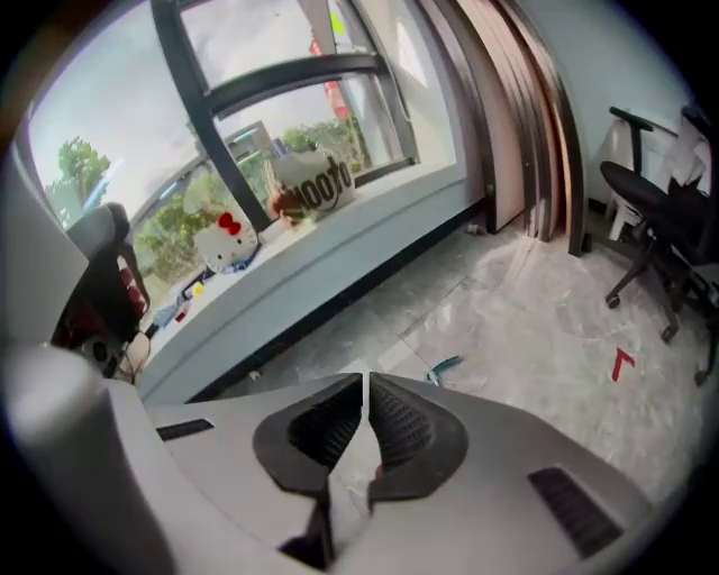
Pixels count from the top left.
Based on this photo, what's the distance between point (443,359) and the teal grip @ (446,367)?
27mm
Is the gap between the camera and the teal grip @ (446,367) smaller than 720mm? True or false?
true
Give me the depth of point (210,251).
530mm
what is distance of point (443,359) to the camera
479mm
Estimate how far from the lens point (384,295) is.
747mm
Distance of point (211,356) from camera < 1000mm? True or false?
true
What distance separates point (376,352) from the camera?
573mm
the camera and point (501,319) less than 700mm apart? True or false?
true
